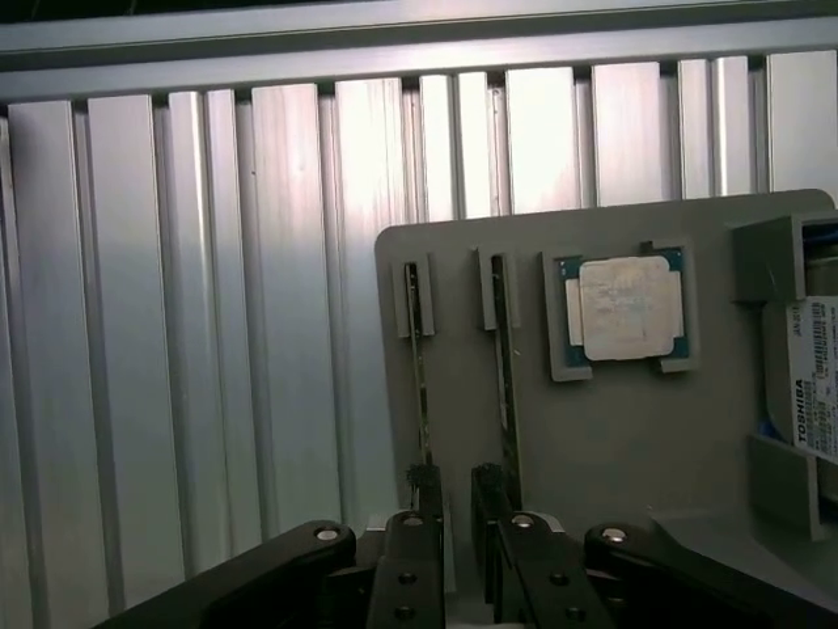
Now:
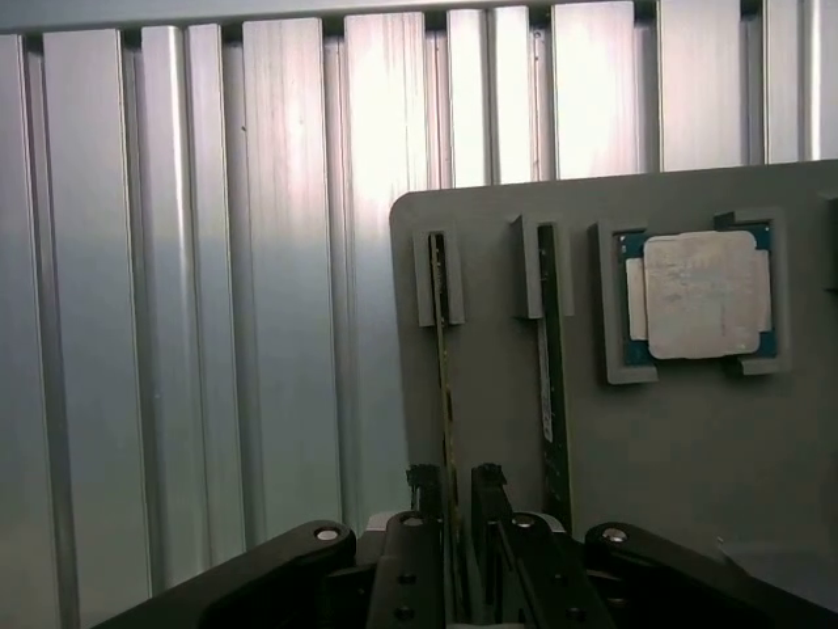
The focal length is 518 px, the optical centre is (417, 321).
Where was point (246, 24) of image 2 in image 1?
[255, 89]
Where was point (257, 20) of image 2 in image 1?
[263, 86]
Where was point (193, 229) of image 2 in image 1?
[212, 257]
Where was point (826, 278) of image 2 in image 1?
[731, 292]
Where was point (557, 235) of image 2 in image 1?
[505, 263]
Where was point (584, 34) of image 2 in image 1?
[533, 92]
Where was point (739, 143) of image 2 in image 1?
[661, 179]
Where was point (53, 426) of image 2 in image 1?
[99, 420]
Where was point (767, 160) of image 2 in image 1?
[684, 194]
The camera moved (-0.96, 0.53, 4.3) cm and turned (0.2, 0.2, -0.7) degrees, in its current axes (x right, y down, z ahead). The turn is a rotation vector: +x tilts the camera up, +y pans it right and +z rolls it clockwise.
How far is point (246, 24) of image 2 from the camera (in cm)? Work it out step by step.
Same point in image 1: (255, 89)
Lens distortion: small
With the camera's turn undone = (255, 89) rotated by (-0.2, -0.2, 0.7) degrees = (256, 89)
Disparity in y = 89 - 24 = 65 px
Pixels from centre = 89 - 321 = -232 px
Depth = (focal length * move down - pixels from centre * move ahead) / disparity = (518 * 0.53 - (-232) * 4.3) / 65 = (274.54 - (-997.6)) / 65 = 1272.14 / 65 = 19.6 cm
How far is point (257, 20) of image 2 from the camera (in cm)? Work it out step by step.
Same point in image 1: (263, 86)
Lens distortion: small
With the camera's turn undone = (263, 86) rotated by (-0.2, -0.2, 0.7) degrees = (264, 86)
Disparity in y = 86 - 20 = 66 px
Pixels from centre = 86 - 321 = -235 px
Depth = (focal length * move down - pixels from centre * move ahead) / disparity = (518 * 0.53 - (-235) * 4.3) / 66 = (274.54 - (-1010.5)) / 66 = 1285.04 / 66 = 19.5 cm
